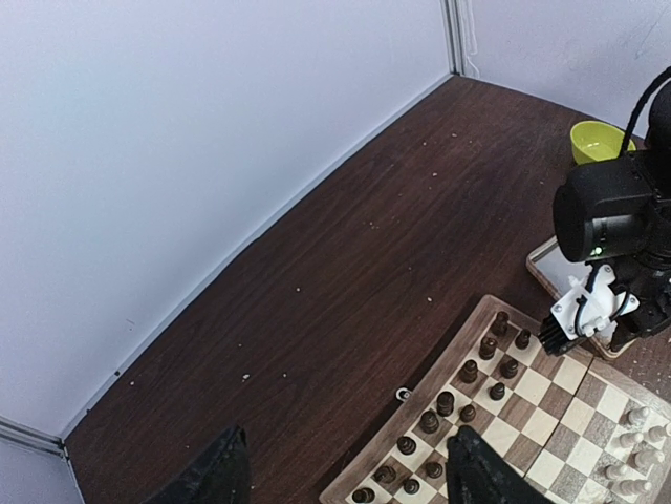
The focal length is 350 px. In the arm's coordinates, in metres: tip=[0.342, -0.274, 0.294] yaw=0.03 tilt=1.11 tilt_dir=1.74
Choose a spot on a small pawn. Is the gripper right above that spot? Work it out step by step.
Small pawn: at (627, 440)
Going straight down, the gripper lands at: (420, 480)
Gap right in the image ≈ 0.213 m
Gap up in the image ≈ -0.001 m
Image right, in the arm's axes = (cos(yaw), sin(yaw)) = (cos(0.03), sin(0.03)) = (1.000, 0.030)
Image up, in the arm's axes = (-sin(yaw), cos(yaw)) = (-0.030, 1.000)
Move = gap right · image right + gap up · image up = 0.213 · (1.000, 0.030) + (-0.001) · (-0.030, 1.000) = (0.213, 0.005) m
Goal = tip + move = (0.342, -0.274) + (0.213, 0.005) = (0.555, -0.269) m
Length of the move = √(0.213² + 0.005²) = 0.213 m
Lined up (within 0.02 m)? 0.213 ≥ 0.02, so no
